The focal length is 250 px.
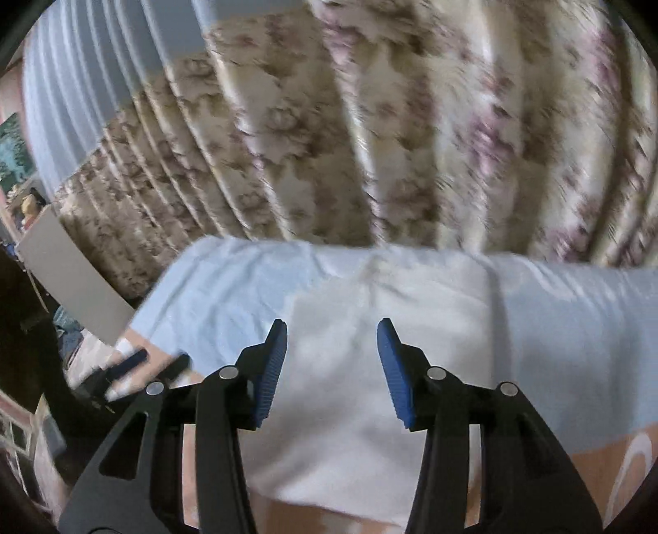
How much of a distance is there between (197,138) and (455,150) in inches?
22.23

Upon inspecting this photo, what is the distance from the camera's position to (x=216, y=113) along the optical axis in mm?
478

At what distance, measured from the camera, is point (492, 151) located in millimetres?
295

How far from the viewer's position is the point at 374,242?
614mm

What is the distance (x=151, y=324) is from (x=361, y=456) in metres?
0.38

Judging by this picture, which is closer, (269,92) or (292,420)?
(292,420)

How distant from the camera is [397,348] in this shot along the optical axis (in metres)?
0.09

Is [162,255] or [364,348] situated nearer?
[364,348]

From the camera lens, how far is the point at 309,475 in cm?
16.4

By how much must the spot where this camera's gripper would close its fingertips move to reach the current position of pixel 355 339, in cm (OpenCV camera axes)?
(2.6, 4.3, 12.6)

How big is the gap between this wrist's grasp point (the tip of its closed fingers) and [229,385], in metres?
0.07

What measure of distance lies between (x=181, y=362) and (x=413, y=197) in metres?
0.51

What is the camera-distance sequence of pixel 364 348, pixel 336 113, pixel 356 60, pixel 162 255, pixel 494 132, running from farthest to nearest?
pixel 162 255 > pixel 336 113 > pixel 356 60 > pixel 494 132 > pixel 364 348

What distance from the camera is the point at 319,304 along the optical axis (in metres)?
0.30

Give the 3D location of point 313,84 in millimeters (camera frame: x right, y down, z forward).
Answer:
(-32, -363, 423)

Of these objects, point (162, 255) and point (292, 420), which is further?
point (162, 255)

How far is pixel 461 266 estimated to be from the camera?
0.28m

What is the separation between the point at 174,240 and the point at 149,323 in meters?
0.62

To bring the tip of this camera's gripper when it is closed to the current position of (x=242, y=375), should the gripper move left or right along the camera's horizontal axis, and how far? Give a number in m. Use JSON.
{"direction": "left", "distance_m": 0.030}

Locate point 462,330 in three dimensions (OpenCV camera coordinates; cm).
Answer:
(13.6, 6.9, 22.8)

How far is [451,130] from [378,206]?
222mm

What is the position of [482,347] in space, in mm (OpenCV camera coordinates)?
(152, 83, 209)

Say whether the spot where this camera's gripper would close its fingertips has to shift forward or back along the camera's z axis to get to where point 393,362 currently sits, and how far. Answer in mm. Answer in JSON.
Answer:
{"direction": "back", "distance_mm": 38}

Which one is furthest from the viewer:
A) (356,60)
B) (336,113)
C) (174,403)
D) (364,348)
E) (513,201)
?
(336,113)

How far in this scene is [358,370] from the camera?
0.23 meters

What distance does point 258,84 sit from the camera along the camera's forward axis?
364 millimetres

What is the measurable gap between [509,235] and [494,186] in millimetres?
199
